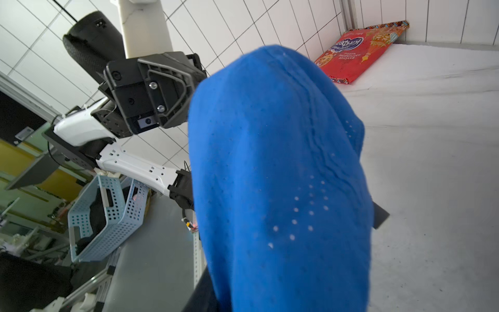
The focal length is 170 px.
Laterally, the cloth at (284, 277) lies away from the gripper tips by 1.2 cm to the right.
